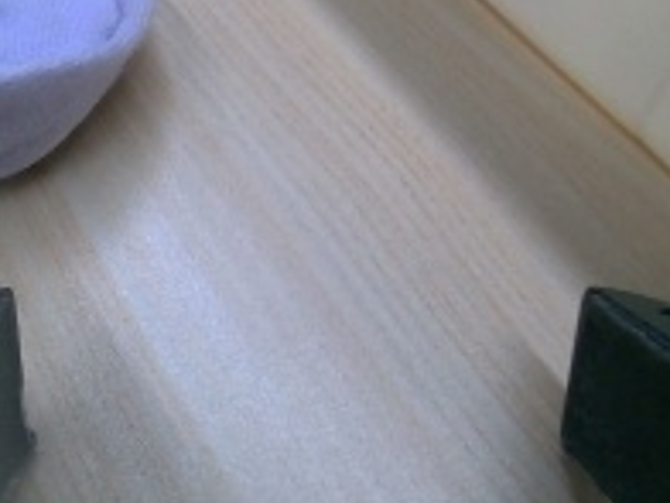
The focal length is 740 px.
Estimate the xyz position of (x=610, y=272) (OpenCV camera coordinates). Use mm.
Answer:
(42, 3, 124)

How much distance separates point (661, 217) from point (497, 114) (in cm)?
3.2

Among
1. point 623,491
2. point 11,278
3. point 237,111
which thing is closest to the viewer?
point 623,491

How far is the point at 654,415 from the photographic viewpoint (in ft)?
0.26

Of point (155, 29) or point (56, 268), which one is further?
point (155, 29)

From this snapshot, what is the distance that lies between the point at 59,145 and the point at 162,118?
0.02 m

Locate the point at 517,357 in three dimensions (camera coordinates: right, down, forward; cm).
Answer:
(2.6, 1.6, 11.4)

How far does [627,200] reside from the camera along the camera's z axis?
0.13 meters

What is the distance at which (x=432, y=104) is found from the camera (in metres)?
0.14

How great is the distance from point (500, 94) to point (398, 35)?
23mm

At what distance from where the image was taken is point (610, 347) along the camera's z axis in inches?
3.39

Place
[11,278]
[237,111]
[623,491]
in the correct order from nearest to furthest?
[623,491], [11,278], [237,111]

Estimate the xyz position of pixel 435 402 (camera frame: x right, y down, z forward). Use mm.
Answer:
(14, 22, 109)

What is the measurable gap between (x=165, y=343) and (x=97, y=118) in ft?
0.15

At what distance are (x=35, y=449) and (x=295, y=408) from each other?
37 millimetres

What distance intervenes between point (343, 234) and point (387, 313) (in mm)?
15

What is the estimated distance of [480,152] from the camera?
5.26 inches

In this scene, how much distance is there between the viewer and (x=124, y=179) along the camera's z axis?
4.86 inches

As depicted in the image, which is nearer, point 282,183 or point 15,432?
point 15,432

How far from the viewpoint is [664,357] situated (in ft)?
0.26

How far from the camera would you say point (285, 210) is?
0.404 ft

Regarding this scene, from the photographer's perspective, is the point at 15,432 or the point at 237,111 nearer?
the point at 15,432

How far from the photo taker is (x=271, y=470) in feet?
0.33
